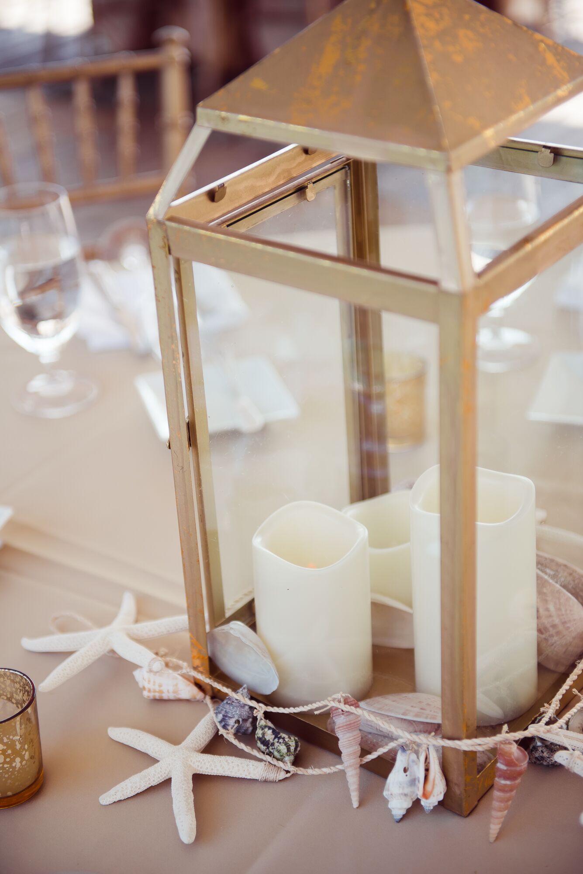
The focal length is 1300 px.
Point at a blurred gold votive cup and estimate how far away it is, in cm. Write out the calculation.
Pixel: (405, 399)
Opposite edges: (404, 352), (405, 448)
Size in the image = sqrt((405 - 404)**2 + (448 - 352)**2) = 96 px
Actual size ~ 7.0 cm
Distance = focal length * actual size / size in the image = 1300 * 7.0 / 96 = 94.8 cm
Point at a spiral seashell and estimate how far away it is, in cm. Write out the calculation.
Pixel: (349, 745)
Opposite edges: (344, 696), (356, 806)
Size in the image = sqrt((356 - 344)**2 + (806 - 696)**2) = 111 px
Actual size ~ 5.9 cm
Distance = focal length * actual size / size in the image = 1300 * 5.9 / 111 = 69.1 cm
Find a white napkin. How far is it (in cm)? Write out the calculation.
Pixel: (137, 309)
Opposite edges: (79, 313), (242, 299)
Size in the image = sqrt((242 - 79)**2 + (313 - 299)**2) = 164 px
Actual size ~ 15.2 cm
Distance = focal length * actual size / size in the image = 1300 * 15.2 / 164 = 120.5 cm
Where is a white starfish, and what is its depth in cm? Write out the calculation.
Pixel: (183, 769)
Opposite edges: (101, 795), (288, 772)
Size in the image = sqrt((288 - 101)**2 + (795 - 772)**2) = 188 px
Actual size ~ 10.4 cm
Distance = focal length * actual size / size in the image = 1300 * 10.4 / 188 = 71.9 cm
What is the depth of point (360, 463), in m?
0.87
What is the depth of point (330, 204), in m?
0.75
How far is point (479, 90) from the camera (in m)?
0.59
